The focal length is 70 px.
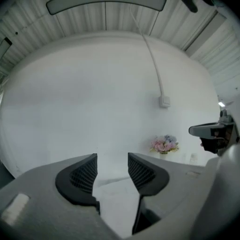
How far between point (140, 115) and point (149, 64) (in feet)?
1.895

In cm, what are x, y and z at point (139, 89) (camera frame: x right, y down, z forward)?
(16.5, -24.7, 54.6)

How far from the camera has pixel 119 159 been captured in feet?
1.539

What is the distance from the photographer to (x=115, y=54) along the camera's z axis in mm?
571

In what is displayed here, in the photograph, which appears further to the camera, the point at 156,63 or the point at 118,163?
the point at 156,63

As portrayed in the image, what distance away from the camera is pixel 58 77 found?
0.482 m

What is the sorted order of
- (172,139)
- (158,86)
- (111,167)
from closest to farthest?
1. (172,139)
2. (111,167)
3. (158,86)

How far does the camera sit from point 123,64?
564 mm

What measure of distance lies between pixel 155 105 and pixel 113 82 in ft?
1.263

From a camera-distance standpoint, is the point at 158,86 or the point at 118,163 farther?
the point at 158,86

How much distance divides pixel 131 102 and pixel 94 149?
44.2cm

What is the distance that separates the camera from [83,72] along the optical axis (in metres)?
0.513

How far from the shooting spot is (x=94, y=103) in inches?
19.44

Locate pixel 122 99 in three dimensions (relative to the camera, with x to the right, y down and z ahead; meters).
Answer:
(0.020, -0.157, 0.520)

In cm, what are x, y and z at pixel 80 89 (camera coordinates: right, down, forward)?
(-32.0, -24.5, 49.3)

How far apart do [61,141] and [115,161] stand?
17.30 inches

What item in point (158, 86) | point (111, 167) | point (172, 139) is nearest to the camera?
point (172, 139)

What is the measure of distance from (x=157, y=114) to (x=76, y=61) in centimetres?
92.4

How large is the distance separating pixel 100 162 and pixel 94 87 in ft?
1.869

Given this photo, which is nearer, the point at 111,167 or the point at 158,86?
the point at 111,167

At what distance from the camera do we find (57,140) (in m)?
0.429

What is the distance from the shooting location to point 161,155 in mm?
427

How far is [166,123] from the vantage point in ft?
1.769
